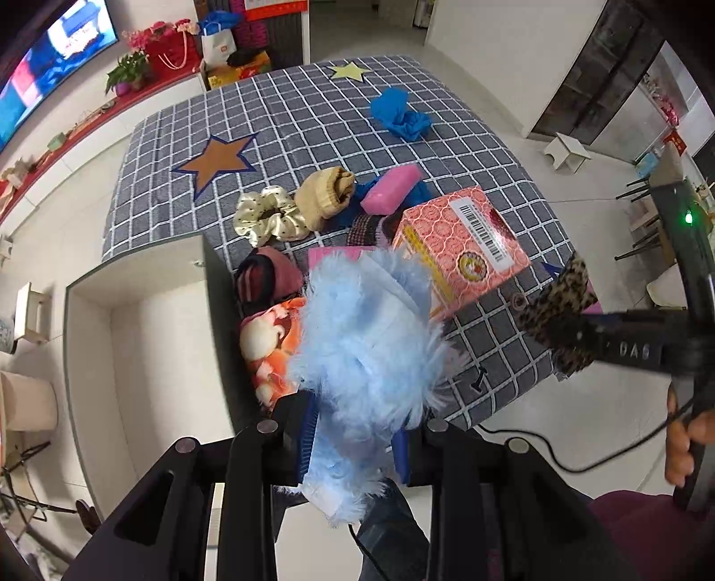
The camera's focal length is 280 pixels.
### What depth would a depth sensor at the camera report for the pink patterned carton seen at x=464, y=246? Report lengths in cm.
17.0 cm

### ok so the tan sock seen at x=323, y=196 and the leopard-print scrunchie seen at x=563, y=292, which one is further away from the camera in this shot
the tan sock

### So how far away from us is the dark pink pouch seen at x=267, y=276 in this picture? Report lengths in cm.
26.9 cm

### Distance from camera to the cream dotted scrunchie seen at x=268, y=217: does it exceed 70 cm? Answer yes or no.
no

### Next: depth of the grey checked rug seen at x=312, y=115 minus depth of the pink block seen at x=391, y=189. Report lengths in cm.
13.1 cm

### whats closer to the camera the surface at x=332, y=311 or the blue cloth seen at x=399, y=114
the surface at x=332, y=311

### Can you tell me whether the surface at x=409, y=234 or the surface at x=274, y=222 is closer to the camera?
the surface at x=409, y=234

